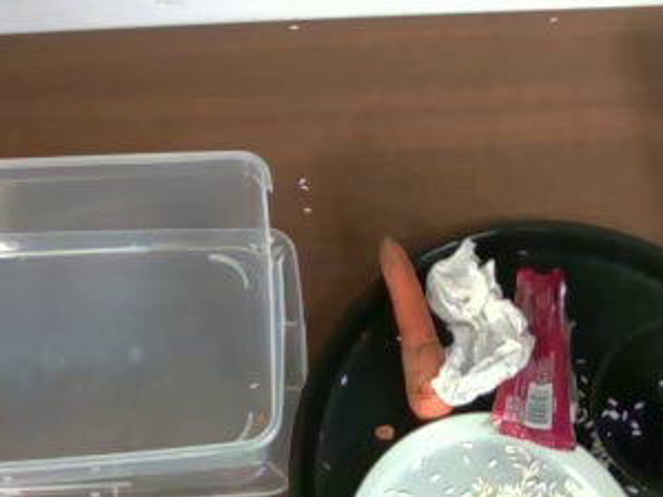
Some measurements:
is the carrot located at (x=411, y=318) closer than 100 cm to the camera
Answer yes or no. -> yes
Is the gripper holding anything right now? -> No, no gripper can be seen in the photo, and nothing appears to be held.
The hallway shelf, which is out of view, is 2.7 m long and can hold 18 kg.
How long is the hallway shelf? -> The hallway shelf is 2.7 m long.
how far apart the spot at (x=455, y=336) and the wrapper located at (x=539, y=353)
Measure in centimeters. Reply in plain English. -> roughly 5.7 cm
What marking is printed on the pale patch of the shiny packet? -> There is a barcode printed on it.
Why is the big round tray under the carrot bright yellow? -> The round tray isn't yellow; it is black or very dark.
